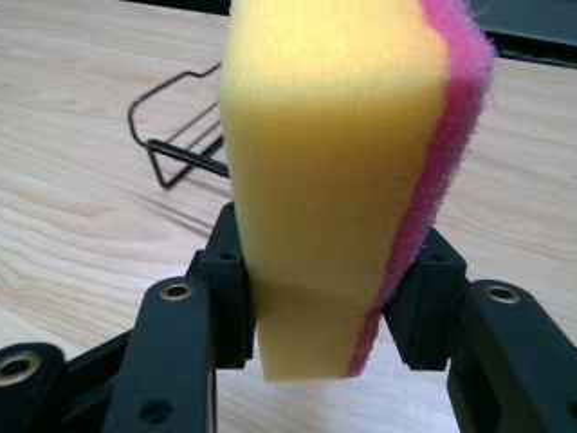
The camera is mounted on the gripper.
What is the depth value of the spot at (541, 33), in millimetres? Approx. 1342 millimetres.
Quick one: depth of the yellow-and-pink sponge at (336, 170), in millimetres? Approx. 55 millimetres.
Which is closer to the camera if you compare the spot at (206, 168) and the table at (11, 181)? The spot at (206, 168).
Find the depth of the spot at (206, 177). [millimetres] Approx. 283 millimetres.
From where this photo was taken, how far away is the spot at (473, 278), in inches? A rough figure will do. Approx. 9 inches.
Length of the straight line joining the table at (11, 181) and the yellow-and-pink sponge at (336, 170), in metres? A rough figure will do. Approx. 0.32 metres.
